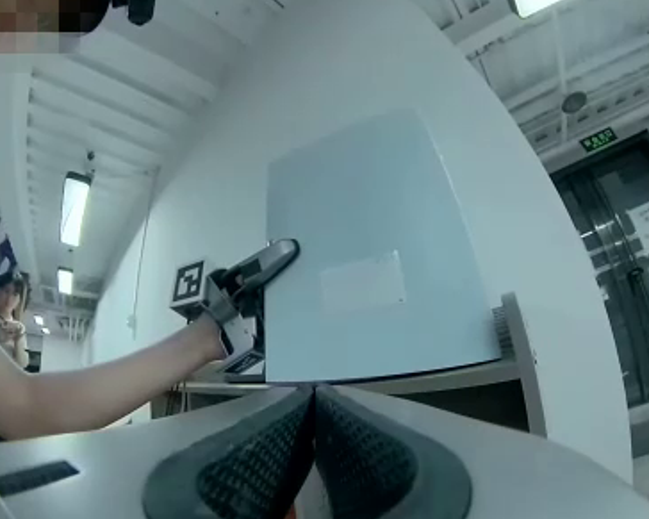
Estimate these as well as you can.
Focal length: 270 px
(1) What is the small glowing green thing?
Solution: It is an exit sign.
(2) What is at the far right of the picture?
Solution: A dark glass door.
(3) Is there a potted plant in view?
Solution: No, there isn't one.
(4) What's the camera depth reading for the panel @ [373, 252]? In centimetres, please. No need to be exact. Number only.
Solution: 30
